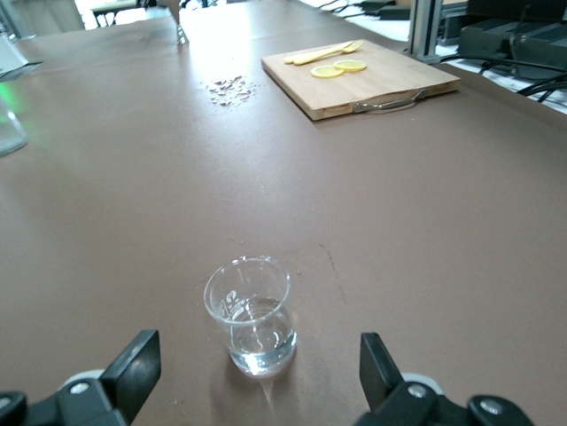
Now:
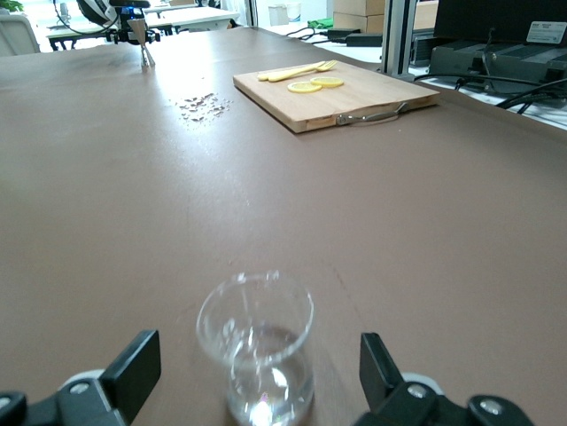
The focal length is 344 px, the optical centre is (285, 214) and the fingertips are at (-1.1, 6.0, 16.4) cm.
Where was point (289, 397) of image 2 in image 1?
[275, 348]
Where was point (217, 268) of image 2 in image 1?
[231, 247]
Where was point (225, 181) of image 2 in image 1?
[245, 167]
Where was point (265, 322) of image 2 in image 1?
[260, 293]
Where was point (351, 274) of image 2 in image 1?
[341, 257]
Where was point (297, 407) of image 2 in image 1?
[281, 357]
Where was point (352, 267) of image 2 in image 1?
[343, 251]
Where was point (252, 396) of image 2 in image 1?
[248, 347]
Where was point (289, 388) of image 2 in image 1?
[276, 341]
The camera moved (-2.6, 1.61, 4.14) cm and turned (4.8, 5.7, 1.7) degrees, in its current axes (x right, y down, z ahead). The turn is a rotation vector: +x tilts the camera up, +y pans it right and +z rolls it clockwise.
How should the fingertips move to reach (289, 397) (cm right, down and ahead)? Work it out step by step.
Match in image 1: (275, 348)
Lens distortion: small
With the camera's turn undone = (275, 348) rotated by (-4.8, -5.7, -1.7) degrees = (244, 384)
Parallax in x = 244 − 289 = -45 px
Pixels from centre = 244 − 285 = -41 px
Depth = (focal length × move right − pixels from centre × move ahead) / parallax = (344 × (-2.6) − (-41) × 4.14) / (-45) = (-894.4 − (-169.74)) / (-45) = -724.66 / (-45) = 16.1 cm
Right of the camera = (x − centre x) × depth / focal length = (289 − 285) × 16.1 / 344 = 0.2 cm
Down from the camera = (y − centre y) × depth / focal length = (397 − 214) × 16.1 / 344 = 8.6 cm
Offset = (right, down, depth) − fingertips = (0.2, 8.6, 16.1) − (-1.1, 6.0, 16.4) = (1.3, 2.6, -0.3) cm
Between the fingers? no
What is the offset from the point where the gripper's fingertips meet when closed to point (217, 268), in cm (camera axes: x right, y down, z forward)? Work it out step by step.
Match in image 1: (231, 247)
Lens distortion: small
With the camera's turn undone = (231, 247) rotated by (-4.8, -5.7, -1.7) degrees = (196, 280)
Parallax in x = 196 − 217 = -21 px
Pixels from centre = 196 − 285 = -89 px
Depth = (focal length × move right − pixels from centre × move ahead) / parallax = (344 × (-2.6) − (-89) × 4.14) / (-21) = (-894.4 − (-368.46)) / (-21) = -525.94 / (-21) = 25.0 cm
Right of the camera = (x − centre x) × depth / focal length = (217 − 285) × 25.0 / 344 = -4.9 cm
Down from the camera = (y − centre y) × depth / focal length = (268 − 214) × 25.0 / 344 = 3.9 cm
Offset = (right, down, depth) − fingertips = (-4.9, 3.9, 25.0) − (-1.1, 6.0, 16.4) = (-3.8, -2.1, 8.6) cm
Between the fingers? no
